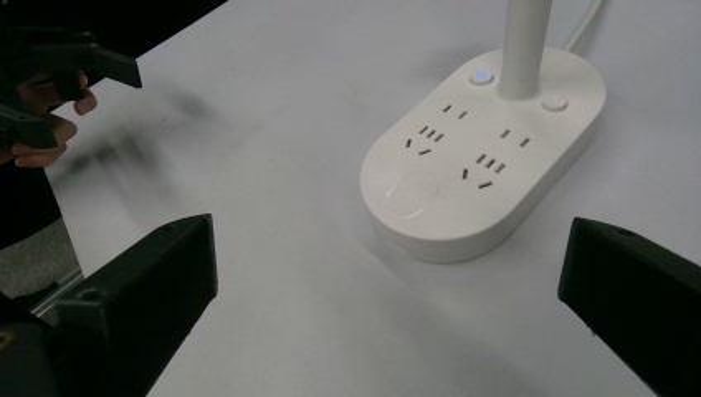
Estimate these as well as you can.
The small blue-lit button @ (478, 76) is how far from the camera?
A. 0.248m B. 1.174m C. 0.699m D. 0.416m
A. 0.248m
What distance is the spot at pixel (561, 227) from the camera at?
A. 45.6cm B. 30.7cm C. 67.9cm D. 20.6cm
D. 20.6cm
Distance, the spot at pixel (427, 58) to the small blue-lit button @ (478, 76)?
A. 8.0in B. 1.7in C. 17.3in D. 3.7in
D. 3.7in
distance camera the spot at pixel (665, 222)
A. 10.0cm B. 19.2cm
B. 19.2cm
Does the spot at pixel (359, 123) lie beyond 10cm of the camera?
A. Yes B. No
A. Yes
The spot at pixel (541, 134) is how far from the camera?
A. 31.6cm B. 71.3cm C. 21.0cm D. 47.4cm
C. 21.0cm
